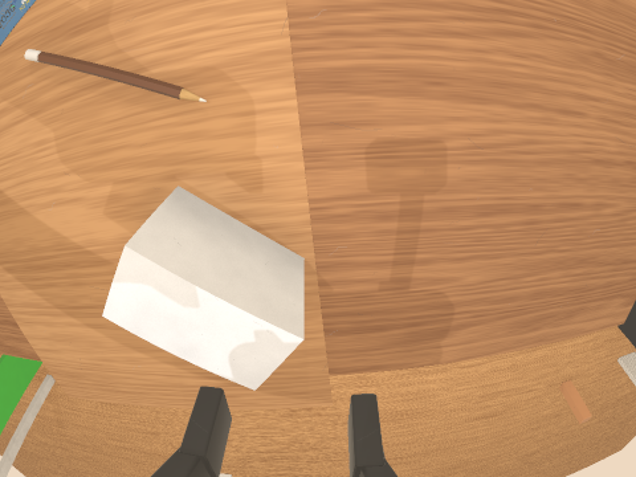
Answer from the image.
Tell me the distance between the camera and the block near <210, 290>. 151 millimeters
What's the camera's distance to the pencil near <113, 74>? 161 millimeters
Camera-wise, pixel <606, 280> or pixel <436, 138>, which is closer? pixel <436, 138>
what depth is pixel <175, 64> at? 168 millimeters
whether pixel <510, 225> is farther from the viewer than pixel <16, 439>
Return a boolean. false
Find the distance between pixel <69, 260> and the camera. 227 millimeters
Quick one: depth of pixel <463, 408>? 1805 millimeters
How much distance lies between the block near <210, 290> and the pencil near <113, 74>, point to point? 137 millimeters
